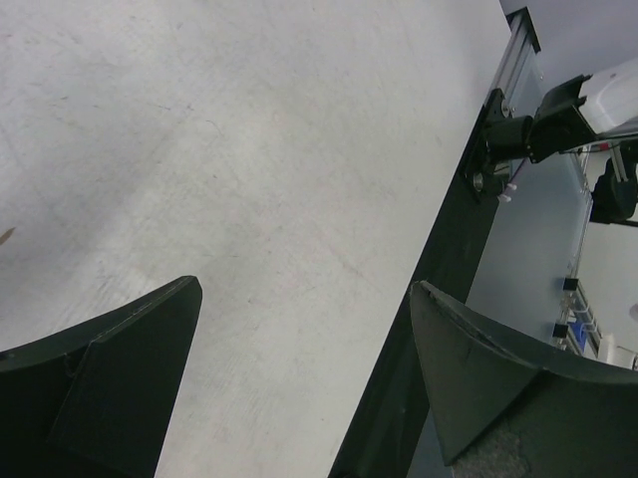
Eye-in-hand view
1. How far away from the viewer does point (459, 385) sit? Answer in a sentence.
I'd estimate 9.8 centimeters.
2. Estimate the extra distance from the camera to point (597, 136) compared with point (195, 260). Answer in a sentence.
The gap is 18.3 centimeters.
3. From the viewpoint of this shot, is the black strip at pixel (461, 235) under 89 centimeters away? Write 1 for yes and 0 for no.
1
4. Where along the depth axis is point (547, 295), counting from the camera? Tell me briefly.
Estimated at 81.3 centimeters.
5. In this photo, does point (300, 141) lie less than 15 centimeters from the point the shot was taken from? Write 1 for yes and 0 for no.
0
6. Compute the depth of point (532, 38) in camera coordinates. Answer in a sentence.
The depth is 73.6 centimeters.
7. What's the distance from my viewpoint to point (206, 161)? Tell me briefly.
30.1 centimeters or so.
